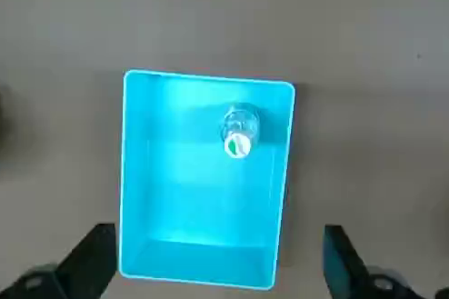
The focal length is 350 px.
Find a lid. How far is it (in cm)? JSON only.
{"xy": [237, 143], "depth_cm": 42.6}
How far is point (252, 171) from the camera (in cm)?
61.7
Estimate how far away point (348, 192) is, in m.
0.62
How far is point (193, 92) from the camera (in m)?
0.60
